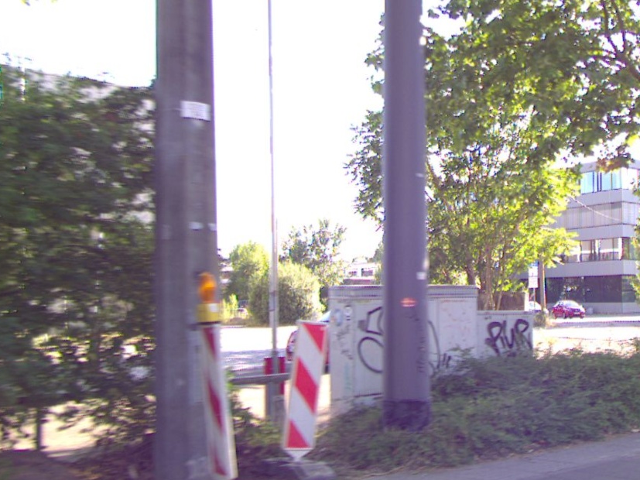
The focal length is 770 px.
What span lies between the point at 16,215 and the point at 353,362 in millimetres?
3970

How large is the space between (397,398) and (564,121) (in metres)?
8.56

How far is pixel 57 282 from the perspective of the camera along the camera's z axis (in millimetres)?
6072

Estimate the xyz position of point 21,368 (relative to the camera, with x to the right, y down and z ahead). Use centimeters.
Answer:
(-226, 96, 620)

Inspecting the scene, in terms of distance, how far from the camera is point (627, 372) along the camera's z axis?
8.66 metres

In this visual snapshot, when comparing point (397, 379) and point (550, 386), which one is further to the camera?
point (550, 386)

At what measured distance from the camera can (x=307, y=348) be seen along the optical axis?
639cm

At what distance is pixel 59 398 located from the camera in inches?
249

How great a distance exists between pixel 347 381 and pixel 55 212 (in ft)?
12.7

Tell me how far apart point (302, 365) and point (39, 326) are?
221cm

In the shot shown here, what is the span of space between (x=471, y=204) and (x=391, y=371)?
58.0 feet

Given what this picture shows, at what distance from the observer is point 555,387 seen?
828cm

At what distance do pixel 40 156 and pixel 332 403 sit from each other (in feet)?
14.4

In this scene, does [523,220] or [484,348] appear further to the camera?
[523,220]

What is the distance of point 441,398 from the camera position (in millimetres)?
8419

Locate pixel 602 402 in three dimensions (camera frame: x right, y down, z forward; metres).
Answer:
(3.00, 1.66, 7.78)

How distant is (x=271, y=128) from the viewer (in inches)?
357

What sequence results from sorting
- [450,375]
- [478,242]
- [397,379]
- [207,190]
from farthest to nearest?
[478,242], [450,375], [397,379], [207,190]

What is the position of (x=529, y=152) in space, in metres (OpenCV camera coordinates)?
(3.73, -1.50, 13.32)

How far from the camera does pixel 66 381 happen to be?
6718mm

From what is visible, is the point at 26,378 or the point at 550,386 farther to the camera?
the point at 550,386

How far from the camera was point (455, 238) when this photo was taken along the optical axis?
2590 centimetres

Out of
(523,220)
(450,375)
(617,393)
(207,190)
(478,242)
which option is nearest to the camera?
(207,190)
